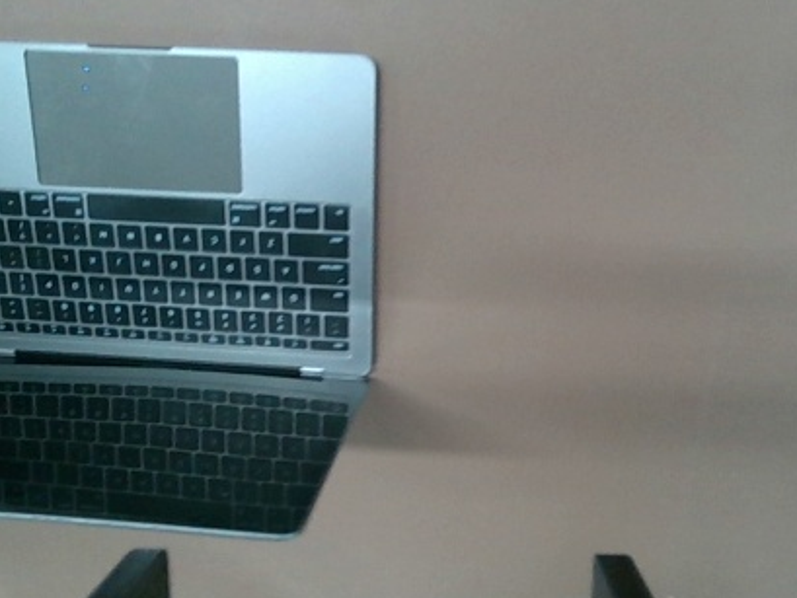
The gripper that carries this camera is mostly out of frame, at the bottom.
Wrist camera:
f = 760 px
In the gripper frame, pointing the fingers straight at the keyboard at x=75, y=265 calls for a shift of 22.9 centimetres to the left and 4.2 centimetres up.
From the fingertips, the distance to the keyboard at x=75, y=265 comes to 41.9 centimetres.
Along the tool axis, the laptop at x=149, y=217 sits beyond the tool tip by 33.8 centimetres.
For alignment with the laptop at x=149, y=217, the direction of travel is left.
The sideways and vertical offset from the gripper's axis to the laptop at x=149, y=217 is 17.4 centimetres to the left and 7.5 centimetres up.
